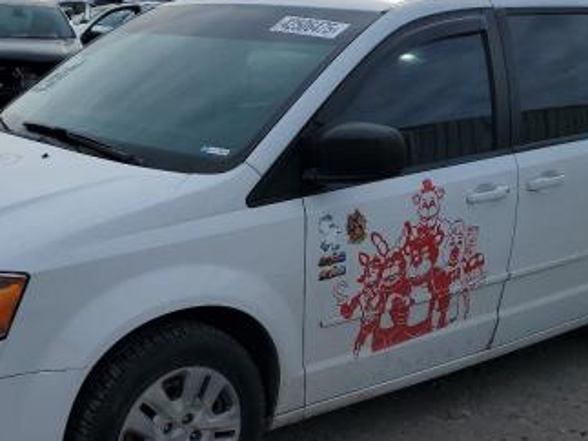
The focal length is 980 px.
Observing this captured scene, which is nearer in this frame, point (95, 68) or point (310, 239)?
point (310, 239)

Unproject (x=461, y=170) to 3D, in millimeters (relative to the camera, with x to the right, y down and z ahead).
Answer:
(665, -197, 3963)

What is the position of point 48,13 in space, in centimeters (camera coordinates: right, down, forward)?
(-337, -283, 1339)

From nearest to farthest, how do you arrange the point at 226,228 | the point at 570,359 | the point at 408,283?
1. the point at 226,228
2. the point at 408,283
3. the point at 570,359

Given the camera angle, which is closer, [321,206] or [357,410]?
[321,206]

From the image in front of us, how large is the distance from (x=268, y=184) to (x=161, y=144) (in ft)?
1.49

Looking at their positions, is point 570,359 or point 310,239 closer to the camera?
point 310,239

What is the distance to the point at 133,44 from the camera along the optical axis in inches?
172

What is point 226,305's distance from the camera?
3.21 metres

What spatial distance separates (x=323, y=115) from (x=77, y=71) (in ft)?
4.70

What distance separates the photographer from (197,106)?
369cm

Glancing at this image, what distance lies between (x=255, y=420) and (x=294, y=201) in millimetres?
782

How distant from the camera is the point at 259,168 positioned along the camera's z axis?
10.9ft

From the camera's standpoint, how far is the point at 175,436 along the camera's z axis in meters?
3.20

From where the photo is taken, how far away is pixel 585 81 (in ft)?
15.2

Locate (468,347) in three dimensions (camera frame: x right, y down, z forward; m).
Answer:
(0.74, 0.54, 4.20)

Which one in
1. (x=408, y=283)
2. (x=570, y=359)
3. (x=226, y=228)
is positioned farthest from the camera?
(x=570, y=359)

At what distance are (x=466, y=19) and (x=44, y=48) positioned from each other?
8.82 meters

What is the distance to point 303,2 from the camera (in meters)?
4.10

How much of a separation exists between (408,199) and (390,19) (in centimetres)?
70

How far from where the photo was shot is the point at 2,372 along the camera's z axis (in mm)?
2765

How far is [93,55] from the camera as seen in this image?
4480 mm

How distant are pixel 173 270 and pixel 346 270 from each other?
75cm
